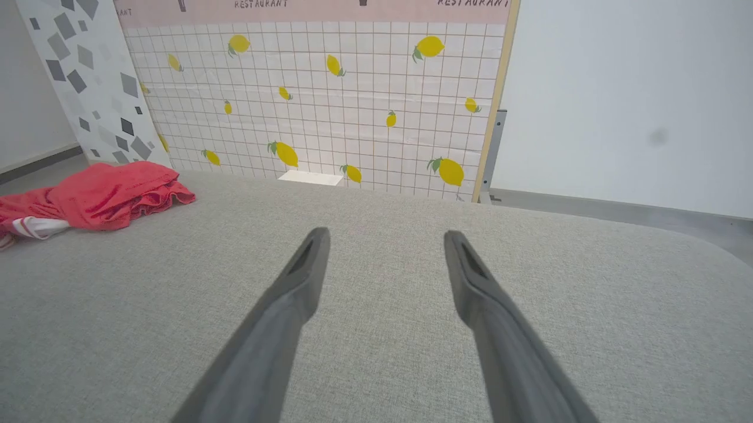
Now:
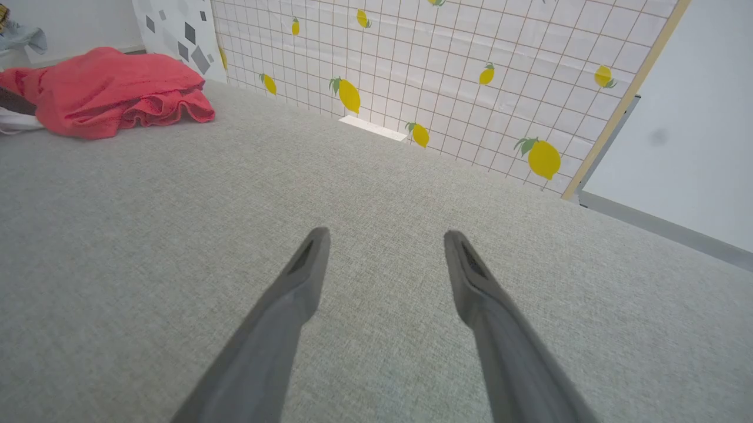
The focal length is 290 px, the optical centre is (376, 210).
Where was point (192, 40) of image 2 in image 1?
[130, 132]
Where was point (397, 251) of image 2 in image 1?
[336, 249]
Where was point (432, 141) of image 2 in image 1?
[364, 176]
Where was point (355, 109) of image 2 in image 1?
[294, 164]
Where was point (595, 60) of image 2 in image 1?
[462, 95]
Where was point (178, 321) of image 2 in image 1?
[221, 309]
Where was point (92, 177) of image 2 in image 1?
[126, 255]
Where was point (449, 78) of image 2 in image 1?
[363, 126]
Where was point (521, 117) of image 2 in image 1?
[425, 145]
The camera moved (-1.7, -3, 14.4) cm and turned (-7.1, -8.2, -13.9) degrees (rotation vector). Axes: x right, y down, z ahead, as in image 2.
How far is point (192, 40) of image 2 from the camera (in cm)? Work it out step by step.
Match in image 1: (130, 132)
Lens distortion: too large to triangulate
Depth by eye ≈ 108.1 cm
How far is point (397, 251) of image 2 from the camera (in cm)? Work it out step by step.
Match in image 1: (336, 249)
Lens distortion: small
Without the rotation = (336, 249) rotated by (7.1, 8.2, 13.9) degrees = (374, 207)
Shift in y = 207 - 251 = -44 px
Pixels from centre = 207 - 210 = -3 px
Depth = (focal length · move down - pixels from centre · move ahead) / shift = (290 · (-3) - (-3) · 14.4) / (-44) = (-870 - (-43.2)) / (-44) = -826.8 / (-44) = 18.8 cm
